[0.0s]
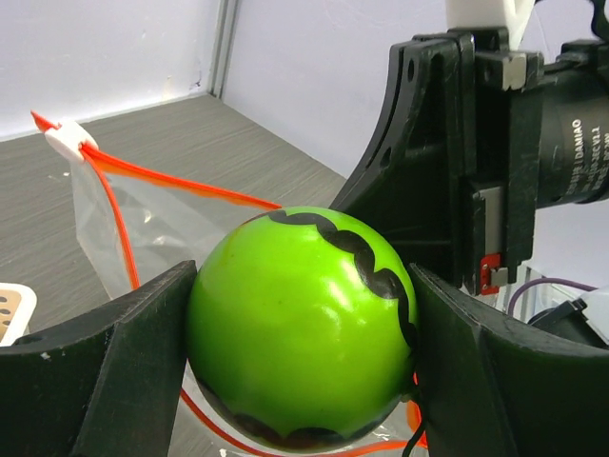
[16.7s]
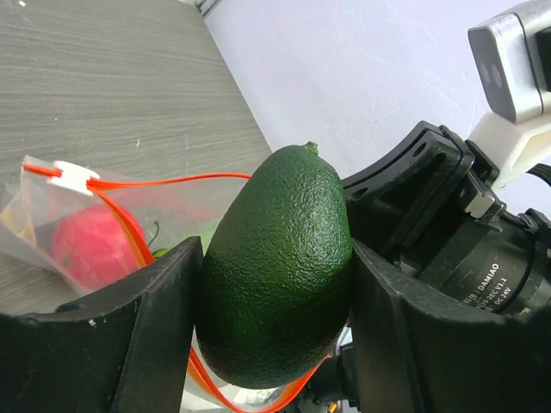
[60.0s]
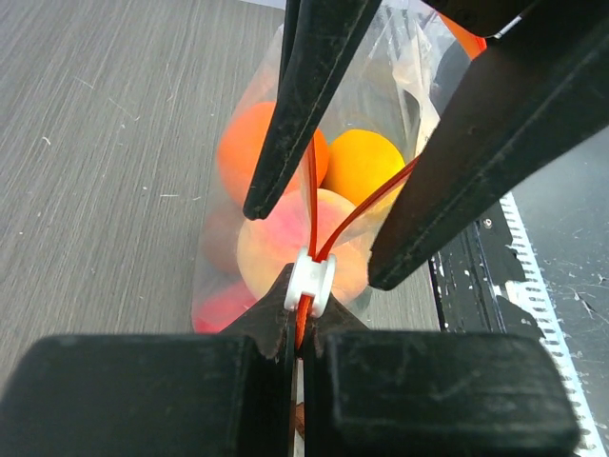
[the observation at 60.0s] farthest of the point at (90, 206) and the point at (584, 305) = the point at (584, 305)
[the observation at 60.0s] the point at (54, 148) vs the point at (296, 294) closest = the point at (296, 294)
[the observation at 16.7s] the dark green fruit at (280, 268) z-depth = 10 cm
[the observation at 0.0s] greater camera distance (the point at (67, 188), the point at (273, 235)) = the point at (67, 188)
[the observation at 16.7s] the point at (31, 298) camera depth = 30 cm
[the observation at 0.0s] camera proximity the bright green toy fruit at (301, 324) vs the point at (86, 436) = the point at (86, 436)
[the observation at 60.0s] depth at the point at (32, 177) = 35 cm
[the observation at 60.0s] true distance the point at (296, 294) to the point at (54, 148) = 37 cm
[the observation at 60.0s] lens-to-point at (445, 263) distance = 39 cm
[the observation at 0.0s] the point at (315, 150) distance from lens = 82 cm
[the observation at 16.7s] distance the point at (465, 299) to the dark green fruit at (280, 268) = 10 cm
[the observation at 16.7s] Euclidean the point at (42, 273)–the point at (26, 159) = 11 cm
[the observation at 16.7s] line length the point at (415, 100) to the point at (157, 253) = 54 cm
